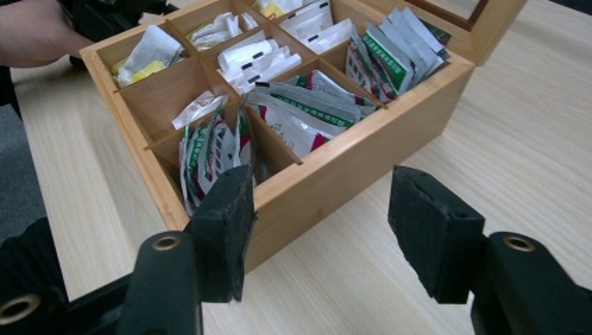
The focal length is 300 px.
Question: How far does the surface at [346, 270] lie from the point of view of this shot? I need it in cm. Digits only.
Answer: 21.3

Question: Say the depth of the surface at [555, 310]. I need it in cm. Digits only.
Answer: 4.9

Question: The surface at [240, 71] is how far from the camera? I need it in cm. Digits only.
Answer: 24.6

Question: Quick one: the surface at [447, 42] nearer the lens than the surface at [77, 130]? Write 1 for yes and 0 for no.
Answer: 1

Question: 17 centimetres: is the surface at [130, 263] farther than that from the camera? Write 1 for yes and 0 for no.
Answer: 1

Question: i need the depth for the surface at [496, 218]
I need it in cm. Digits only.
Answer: 22.8

